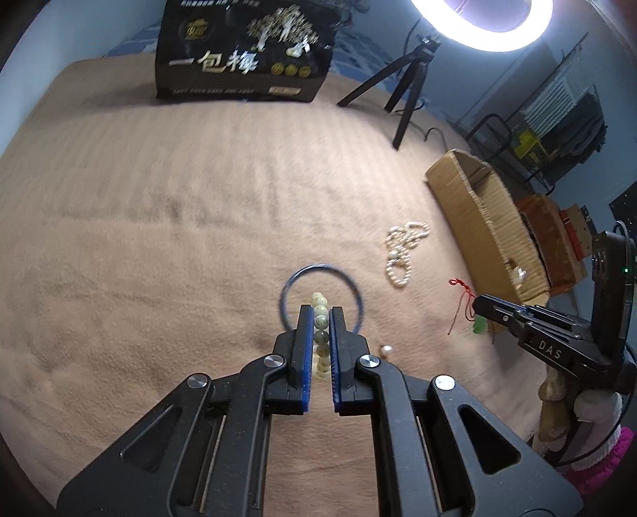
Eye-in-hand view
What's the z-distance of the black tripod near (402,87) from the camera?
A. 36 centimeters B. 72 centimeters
A
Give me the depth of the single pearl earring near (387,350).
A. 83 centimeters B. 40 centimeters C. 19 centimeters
C
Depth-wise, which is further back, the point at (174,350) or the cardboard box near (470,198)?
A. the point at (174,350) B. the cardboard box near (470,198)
B
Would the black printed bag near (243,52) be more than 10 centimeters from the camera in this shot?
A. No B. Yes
B
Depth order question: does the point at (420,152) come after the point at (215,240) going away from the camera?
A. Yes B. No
A
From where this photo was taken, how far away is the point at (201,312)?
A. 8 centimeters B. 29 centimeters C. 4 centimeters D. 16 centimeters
D
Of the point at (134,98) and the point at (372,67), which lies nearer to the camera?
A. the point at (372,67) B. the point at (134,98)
B
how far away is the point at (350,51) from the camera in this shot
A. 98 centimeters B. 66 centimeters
B
